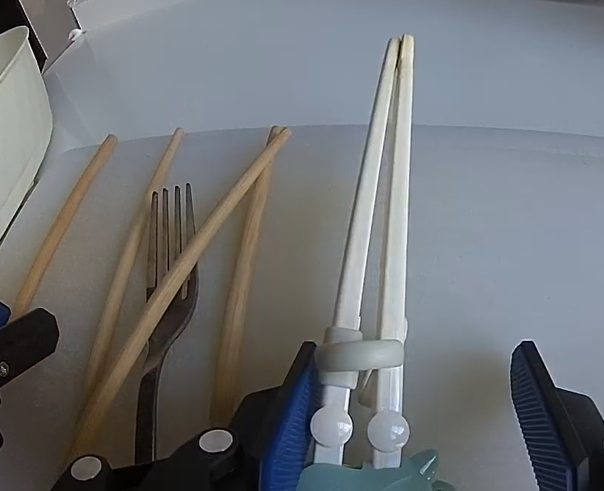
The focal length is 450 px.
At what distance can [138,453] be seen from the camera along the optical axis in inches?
5.05

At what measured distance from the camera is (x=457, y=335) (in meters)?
0.128

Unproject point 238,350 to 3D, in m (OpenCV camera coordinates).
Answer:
(-0.021, 0.033, 0.144)

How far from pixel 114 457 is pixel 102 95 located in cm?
27.5

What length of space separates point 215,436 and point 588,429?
6.9 centimetres

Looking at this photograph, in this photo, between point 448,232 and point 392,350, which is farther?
point 448,232

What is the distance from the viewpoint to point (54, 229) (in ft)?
0.707

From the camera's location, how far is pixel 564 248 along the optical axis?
134 millimetres

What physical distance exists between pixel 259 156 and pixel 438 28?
159 mm

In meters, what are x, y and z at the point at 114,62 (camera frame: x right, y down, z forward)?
(-0.173, -0.156, 0.353)

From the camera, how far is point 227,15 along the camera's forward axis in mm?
347

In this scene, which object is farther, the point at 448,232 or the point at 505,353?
the point at 448,232

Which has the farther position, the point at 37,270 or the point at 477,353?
the point at 37,270

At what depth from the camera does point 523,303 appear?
12.7cm

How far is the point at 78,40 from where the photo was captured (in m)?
0.447

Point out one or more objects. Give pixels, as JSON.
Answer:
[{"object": "crab training chopsticks", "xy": [371, 310]}]

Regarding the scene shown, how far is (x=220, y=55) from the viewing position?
0.970 feet

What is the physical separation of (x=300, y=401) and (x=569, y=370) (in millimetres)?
79
